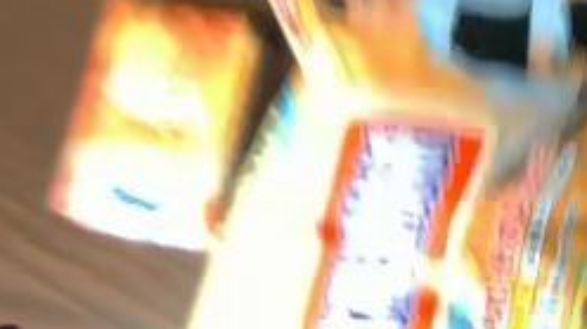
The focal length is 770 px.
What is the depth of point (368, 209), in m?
0.209
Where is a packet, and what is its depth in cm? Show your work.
Pixel: (176, 57)
Edges: (128, 237), (190, 6)
Size in pixels = sqrt((190 - 128)**2 + (237 - 6)**2) = 239 px
Physical size ~ 7.4 cm
Distance = focal length * physical size / size in pixels = 770 * 7.4 / 239 = 23.8 cm
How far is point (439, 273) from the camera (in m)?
0.214
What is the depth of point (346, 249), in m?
0.211
